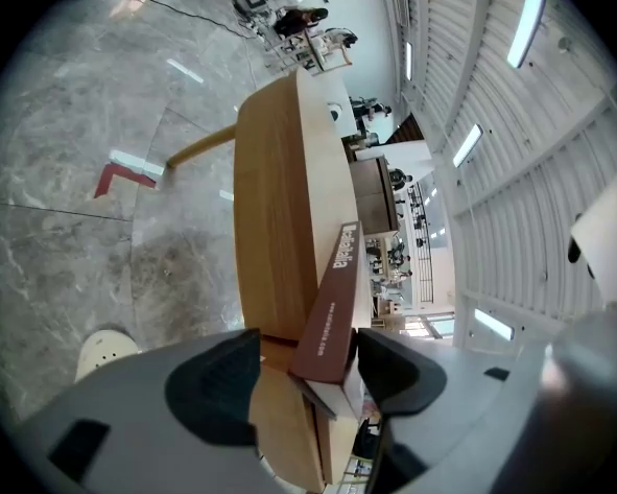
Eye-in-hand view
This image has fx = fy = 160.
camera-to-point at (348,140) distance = 3.94 meters
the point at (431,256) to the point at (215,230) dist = 4.98 meters
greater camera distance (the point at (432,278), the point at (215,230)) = the point at (432,278)
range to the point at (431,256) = 3.76 meters
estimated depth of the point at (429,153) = 3.23 meters
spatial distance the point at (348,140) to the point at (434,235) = 3.55 meters
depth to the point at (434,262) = 3.71 meters
